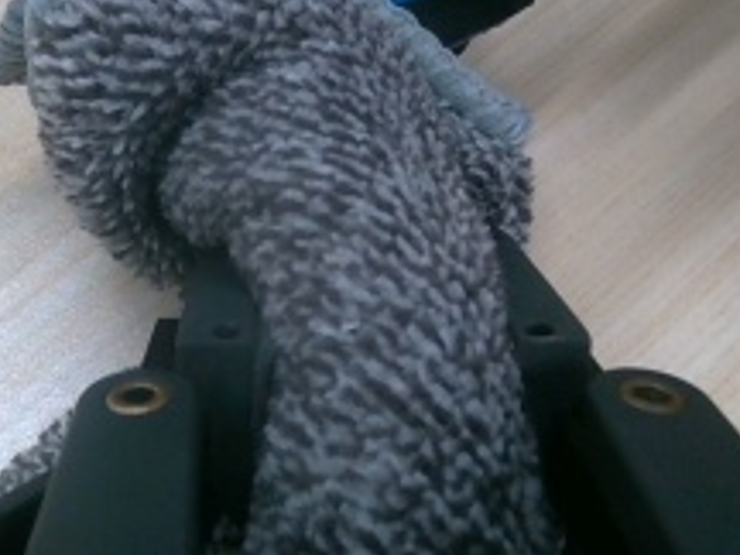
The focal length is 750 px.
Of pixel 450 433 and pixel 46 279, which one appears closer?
pixel 450 433

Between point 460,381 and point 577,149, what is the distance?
0.299 ft

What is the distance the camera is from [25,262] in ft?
0.373

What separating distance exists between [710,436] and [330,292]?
3.4 centimetres

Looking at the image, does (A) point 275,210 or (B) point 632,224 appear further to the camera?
(B) point 632,224

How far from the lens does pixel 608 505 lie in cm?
6.5

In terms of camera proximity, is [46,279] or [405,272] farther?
[46,279]

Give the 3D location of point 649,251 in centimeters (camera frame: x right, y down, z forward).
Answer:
(5.0, -0.5, 14.0)

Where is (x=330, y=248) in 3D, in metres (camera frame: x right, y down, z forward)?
(-0.004, -0.003, 0.066)

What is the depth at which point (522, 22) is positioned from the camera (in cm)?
15.1

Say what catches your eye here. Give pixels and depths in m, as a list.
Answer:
- grey cloth (310, 217): 0.067 m

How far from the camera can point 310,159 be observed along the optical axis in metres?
0.068

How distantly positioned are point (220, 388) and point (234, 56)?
0.105 feet

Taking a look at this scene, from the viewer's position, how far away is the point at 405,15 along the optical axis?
83 mm

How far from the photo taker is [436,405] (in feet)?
0.206

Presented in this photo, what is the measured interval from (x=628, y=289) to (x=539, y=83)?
43 mm

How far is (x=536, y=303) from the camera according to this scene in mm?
77

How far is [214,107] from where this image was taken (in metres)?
0.072
